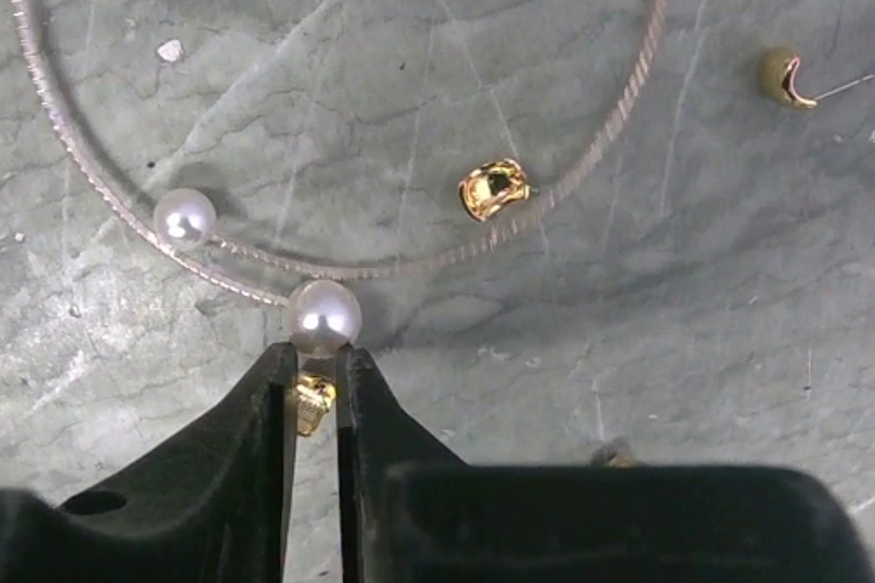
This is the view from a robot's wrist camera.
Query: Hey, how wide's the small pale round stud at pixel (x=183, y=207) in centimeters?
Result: 1.2 centimeters
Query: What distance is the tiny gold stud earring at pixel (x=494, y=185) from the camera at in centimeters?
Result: 14.2 centimeters
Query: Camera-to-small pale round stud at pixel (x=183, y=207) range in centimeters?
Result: 14.5 centimeters
